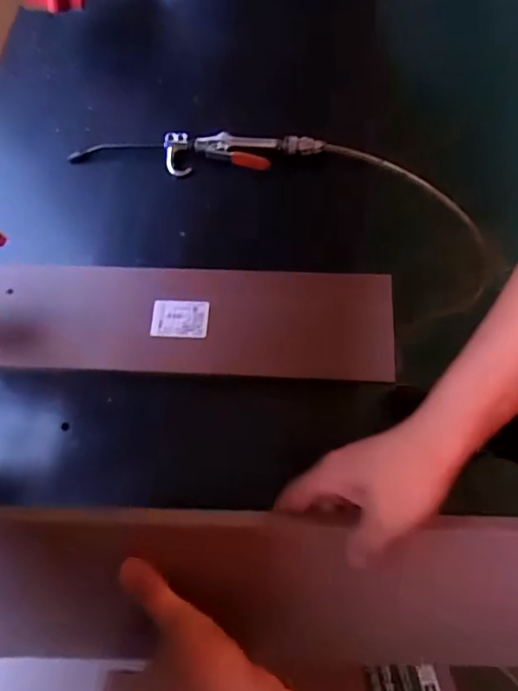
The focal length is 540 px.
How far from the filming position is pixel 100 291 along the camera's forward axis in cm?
60.6

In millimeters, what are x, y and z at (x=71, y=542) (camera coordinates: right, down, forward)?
(-133, 138, 405)

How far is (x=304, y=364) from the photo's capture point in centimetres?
57.4

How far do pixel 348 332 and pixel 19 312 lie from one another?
36.4cm

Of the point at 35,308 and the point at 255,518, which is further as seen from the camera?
the point at 35,308

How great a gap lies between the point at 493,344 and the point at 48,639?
1.285ft

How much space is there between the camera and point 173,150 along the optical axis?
65.8cm

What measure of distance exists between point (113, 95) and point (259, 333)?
393 millimetres

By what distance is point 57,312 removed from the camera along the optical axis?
60.6cm

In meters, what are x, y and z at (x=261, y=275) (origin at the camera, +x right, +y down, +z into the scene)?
(0.003, -0.080, 0.604)

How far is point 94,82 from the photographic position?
0.69m

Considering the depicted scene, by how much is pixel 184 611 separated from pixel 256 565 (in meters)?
0.06

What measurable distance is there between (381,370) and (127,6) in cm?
64.5

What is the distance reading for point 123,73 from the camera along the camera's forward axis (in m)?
0.71

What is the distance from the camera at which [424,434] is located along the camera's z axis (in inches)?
14.86

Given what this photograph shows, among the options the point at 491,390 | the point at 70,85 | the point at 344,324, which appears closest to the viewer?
the point at 491,390

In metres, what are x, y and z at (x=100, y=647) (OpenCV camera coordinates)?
(-0.121, 0.226, 0.441)

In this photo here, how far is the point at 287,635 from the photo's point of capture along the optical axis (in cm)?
44.3

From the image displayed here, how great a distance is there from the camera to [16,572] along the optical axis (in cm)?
41.6

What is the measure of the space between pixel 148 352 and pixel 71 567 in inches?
9.04

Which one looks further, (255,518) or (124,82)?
(124,82)

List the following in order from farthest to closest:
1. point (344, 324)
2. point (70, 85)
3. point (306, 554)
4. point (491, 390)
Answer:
point (70, 85) > point (344, 324) > point (306, 554) > point (491, 390)

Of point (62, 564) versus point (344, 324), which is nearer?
point (62, 564)
